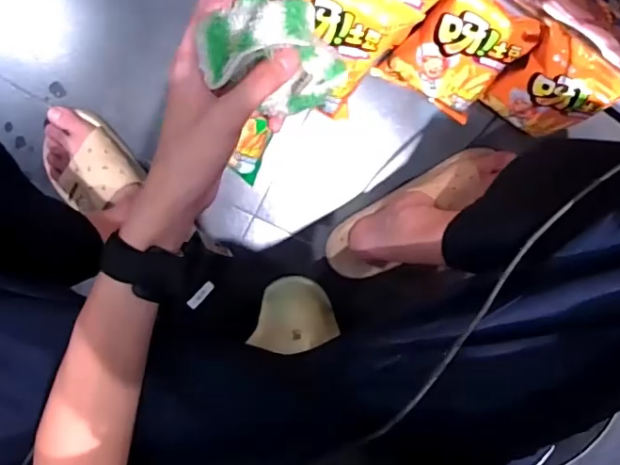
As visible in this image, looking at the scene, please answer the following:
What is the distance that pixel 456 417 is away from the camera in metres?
0.418

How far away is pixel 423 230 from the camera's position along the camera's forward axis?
66.5 centimetres

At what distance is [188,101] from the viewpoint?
352 millimetres

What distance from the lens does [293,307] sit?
2.453 feet

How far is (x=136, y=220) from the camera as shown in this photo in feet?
1.186

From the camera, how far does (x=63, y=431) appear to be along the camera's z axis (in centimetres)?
37.3

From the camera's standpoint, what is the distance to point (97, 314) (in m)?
0.366
